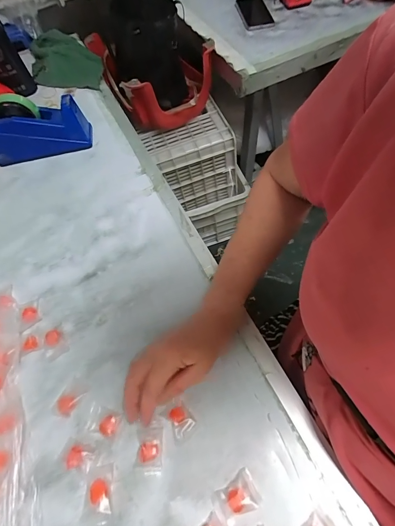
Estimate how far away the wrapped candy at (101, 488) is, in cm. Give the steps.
Endpoints: (105, 464), (103, 519)
Physical size ≈ 6.3 cm
Size in pixels = √((105 - 103)² + (519 - 464)²) = 55 px
Focal length ≈ 310 px
Distance = focal length · physical size / size in pixels = 310 · 6.3 / 55 = 35.5 cm
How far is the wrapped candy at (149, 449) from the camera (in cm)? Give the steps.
Endpoints: (153, 419), (151, 474)
Physical size ≈ 6.7 cm
Size in pixels = √((153 - 151)² + (474 - 419)²) = 55 px
Distance = focal length · physical size / size in pixels = 310 · 6.7 / 55 = 37.8 cm
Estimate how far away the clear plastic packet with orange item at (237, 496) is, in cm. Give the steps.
Endpoints: (238, 470), (256, 508)
Physical size ≈ 4.6 cm
Size in pixels = √((256 - 238)² + (508 - 470)²) = 42 px
Distance = focal length · physical size / size in pixels = 310 · 4.6 / 42 = 34.0 cm
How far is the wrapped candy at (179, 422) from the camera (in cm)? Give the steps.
Endpoints: (173, 401), (187, 434)
Physical size ≈ 4.5 cm
Size in pixels = √((187 - 173)² + (434 - 401)²) = 36 px
Distance = focal length · physical size / size in pixels = 310 · 4.5 / 36 = 38.8 cm
